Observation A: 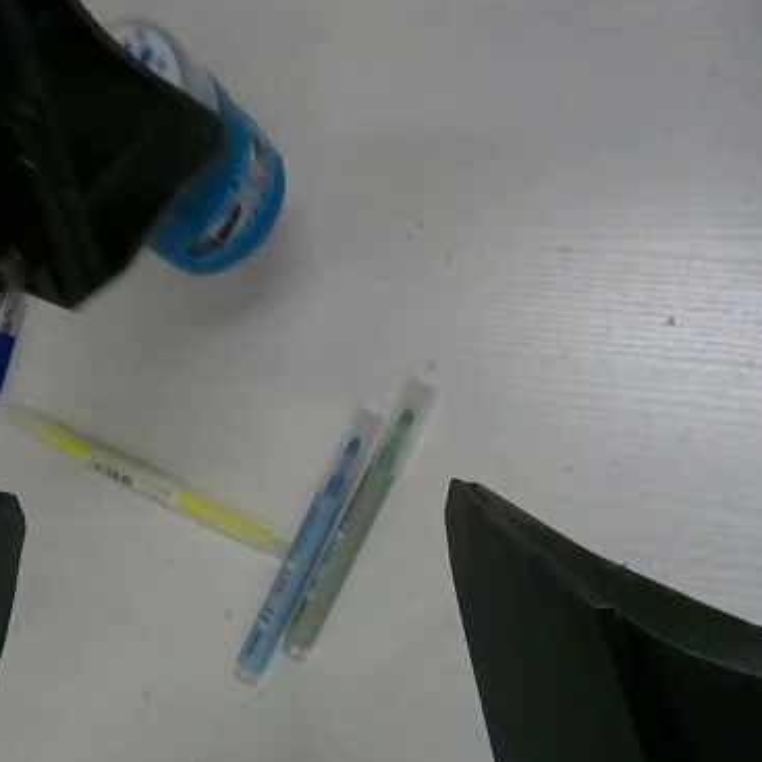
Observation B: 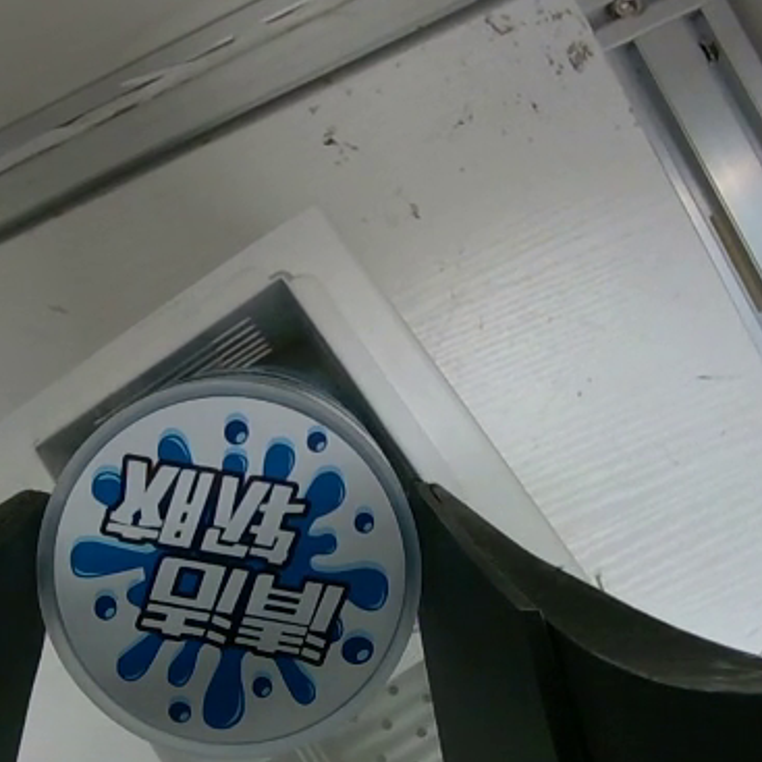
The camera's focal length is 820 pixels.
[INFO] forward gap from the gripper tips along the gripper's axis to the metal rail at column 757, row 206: 7.1 inches
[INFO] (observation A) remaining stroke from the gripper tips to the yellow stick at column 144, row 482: 4.8 inches
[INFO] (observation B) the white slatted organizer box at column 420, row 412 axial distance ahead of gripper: 1.4 inches
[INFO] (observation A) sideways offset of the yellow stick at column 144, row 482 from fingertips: Left 1.8 inches
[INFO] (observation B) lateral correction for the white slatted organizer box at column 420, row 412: Right
